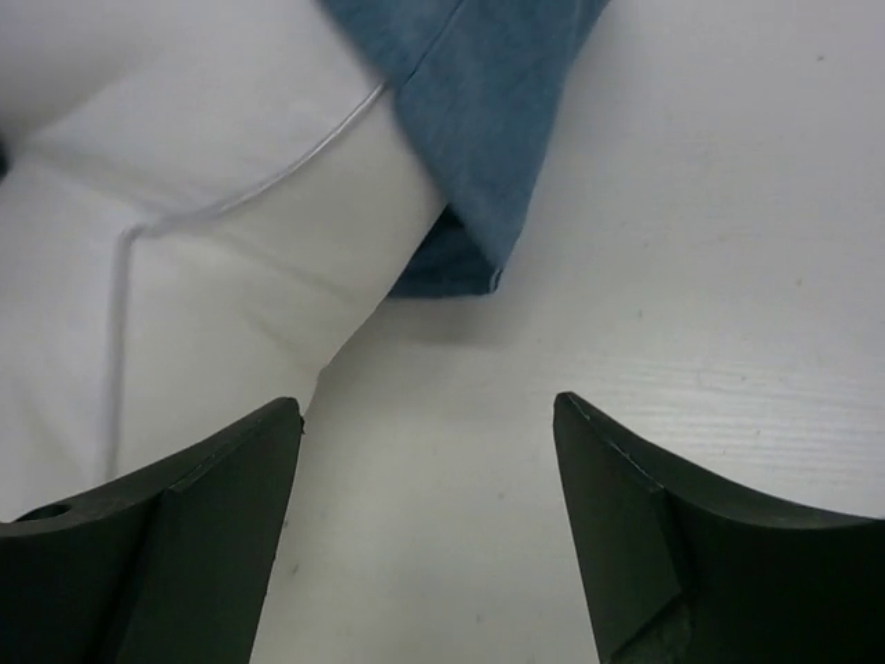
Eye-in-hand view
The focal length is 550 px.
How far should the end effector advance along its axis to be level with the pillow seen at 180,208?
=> about 60 millimetres
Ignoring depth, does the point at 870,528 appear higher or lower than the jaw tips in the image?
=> lower
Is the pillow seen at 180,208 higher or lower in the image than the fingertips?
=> higher
